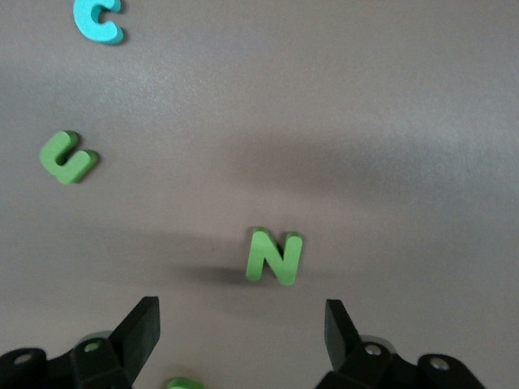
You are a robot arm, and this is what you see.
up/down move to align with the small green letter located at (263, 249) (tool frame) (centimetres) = up by 3.1
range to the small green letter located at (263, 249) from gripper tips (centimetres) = 3.9
